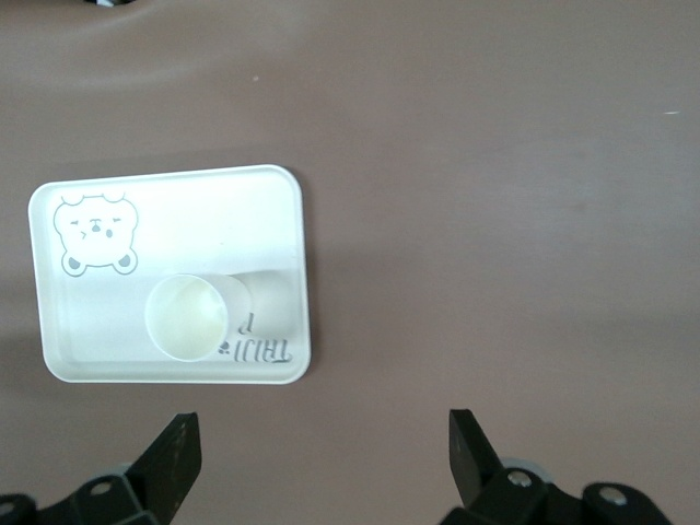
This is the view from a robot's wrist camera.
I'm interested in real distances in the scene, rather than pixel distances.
Judging from the image, how far is pixel <8, 290> from pixel <131, 291>? Answer: 15.8 centimetres.
In terms of distance from the camera, by what margin does pixel <8, 290> exceed pixel <640, 438>? Answer: 9.1 centimetres.
What distance separates pixel <65, 289> from the camera? Answer: 47.1 centimetres.
depth of pixel <131, 291> relative to pixel <580, 47>, how much more Answer: 8.3 centimetres.
Let me know the depth of pixel <162, 67>. Answer: 43.6 centimetres.
Pixel <322, 92> — depth? Answer: 41.3 centimetres.
Estimate how far pixel <322, 92> lies from pixel <162, 67> in the physical scene. Answer: 17.3 centimetres.
